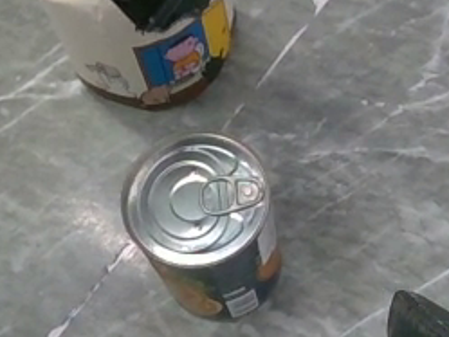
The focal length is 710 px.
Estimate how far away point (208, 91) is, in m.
0.498
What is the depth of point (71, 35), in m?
0.436
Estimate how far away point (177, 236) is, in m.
0.346
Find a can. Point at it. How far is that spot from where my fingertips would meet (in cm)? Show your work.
Where the fingertips would meet: pixel (182, 309), depth ~ 14.9 cm
Can: pixel (204, 226), depth ~ 34.6 cm
Forward = object depth - fingertip depth = 34.6 - 14.9 = 19.7 cm
Right of the fingertips ~ 0.4 cm
Down from the fingertips ~ -1.6 cm
Total distance = sqrt(forward**2 + right**2 + down**2) = sqrt(19.7**2 + 0.4**2 + (-1.6)**2) = 19.8 cm
